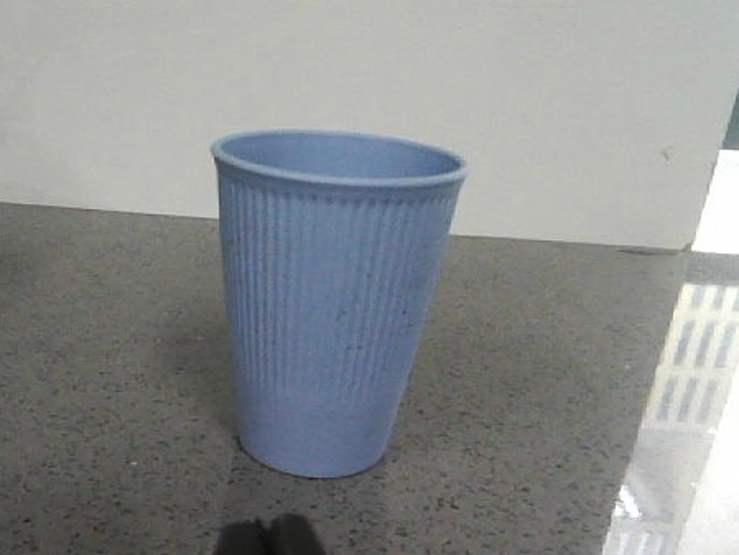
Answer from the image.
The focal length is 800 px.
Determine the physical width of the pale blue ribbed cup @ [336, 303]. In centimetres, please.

6.6 centimetres.

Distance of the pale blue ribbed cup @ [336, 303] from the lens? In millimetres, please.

242 millimetres.

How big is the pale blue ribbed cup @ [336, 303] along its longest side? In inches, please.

4.9 inches.

